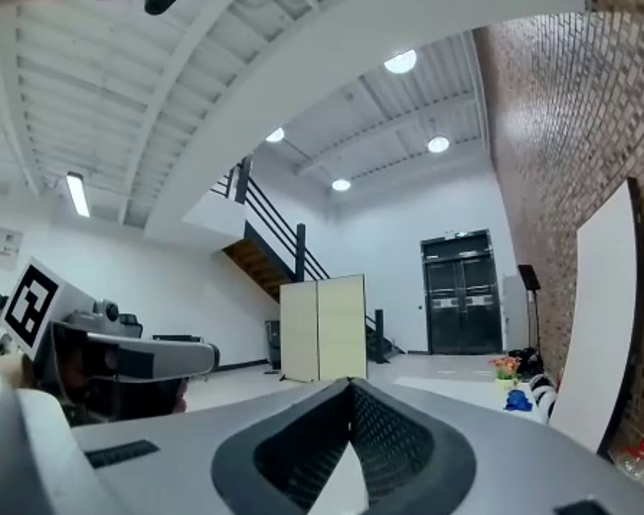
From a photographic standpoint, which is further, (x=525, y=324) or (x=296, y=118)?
(x=296, y=118)

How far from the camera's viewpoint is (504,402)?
64.0cm

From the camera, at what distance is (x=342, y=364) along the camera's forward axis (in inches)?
124.22

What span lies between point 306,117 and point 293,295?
4.473 m

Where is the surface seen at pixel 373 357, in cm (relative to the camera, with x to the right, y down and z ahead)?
(124.6, 248.0, 492.3)

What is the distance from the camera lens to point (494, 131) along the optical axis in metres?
3.517

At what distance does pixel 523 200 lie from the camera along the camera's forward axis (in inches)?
106.98

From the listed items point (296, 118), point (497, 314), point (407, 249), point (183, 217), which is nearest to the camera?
point (183, 217)

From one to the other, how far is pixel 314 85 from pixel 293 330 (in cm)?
362.3

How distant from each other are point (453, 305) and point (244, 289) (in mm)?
5372

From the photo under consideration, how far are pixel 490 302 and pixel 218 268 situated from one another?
21.696ft

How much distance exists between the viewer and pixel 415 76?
3.764 meters

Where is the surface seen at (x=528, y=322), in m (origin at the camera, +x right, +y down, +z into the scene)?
(4.132, 1.279, 3.119)

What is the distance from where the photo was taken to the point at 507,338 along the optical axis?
132.41 inches

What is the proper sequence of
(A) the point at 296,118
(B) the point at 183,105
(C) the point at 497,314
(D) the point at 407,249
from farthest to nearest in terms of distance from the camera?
(D) the point at 407,249
(A) the point at 296,118
(C) the point at 497,314
(B) the point at 183,105

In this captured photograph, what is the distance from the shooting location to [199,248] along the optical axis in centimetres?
421.2

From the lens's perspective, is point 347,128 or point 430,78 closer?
point 430,78

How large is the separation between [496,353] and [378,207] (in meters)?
5.593

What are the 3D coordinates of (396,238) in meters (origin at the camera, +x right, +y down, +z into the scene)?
(2.291, -0.624, 6.425)

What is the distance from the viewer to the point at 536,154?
172.0 cm

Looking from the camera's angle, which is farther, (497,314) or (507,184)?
(497,314)

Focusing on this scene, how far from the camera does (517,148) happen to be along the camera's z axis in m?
2.349

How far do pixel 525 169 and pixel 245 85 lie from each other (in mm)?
3592
